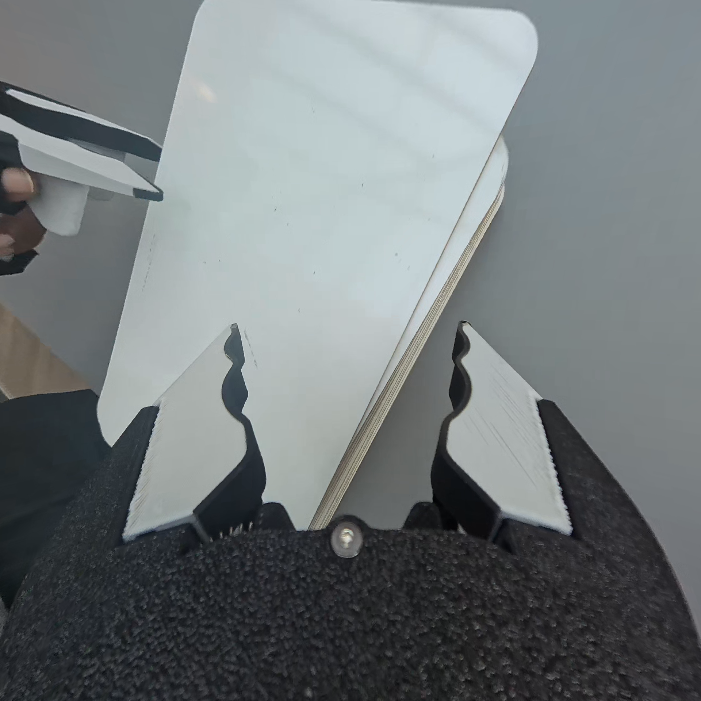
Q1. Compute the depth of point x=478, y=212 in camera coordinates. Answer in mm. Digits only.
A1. 145

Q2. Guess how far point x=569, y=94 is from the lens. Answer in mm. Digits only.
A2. 178

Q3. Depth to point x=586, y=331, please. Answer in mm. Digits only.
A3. 182

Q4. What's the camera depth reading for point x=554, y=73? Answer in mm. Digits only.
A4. 180

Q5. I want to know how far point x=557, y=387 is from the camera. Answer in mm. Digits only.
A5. 190

